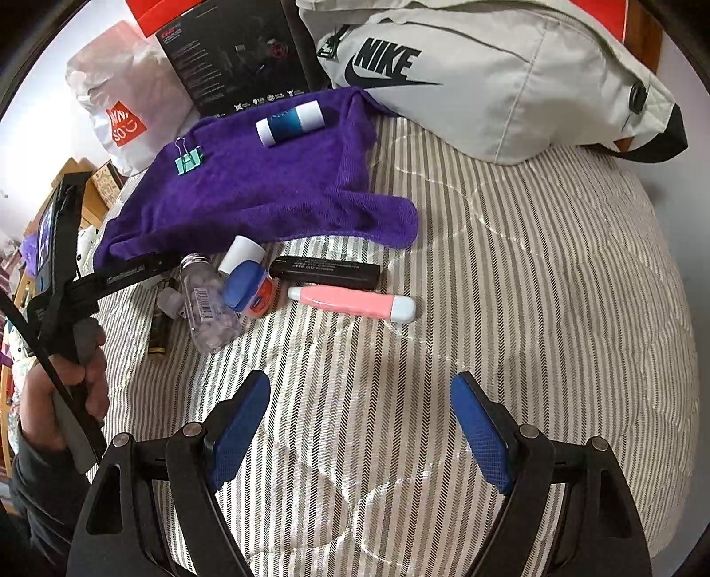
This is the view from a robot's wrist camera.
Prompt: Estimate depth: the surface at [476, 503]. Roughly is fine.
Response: 121 mm

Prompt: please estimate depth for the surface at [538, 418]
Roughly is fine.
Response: 134 mm

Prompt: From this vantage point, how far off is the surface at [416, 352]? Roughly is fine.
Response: 166 mm

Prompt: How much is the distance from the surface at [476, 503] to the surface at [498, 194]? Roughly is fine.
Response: 237 mm

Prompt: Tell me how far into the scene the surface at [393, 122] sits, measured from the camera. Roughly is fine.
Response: 267 mm

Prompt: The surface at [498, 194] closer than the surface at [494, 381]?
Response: no

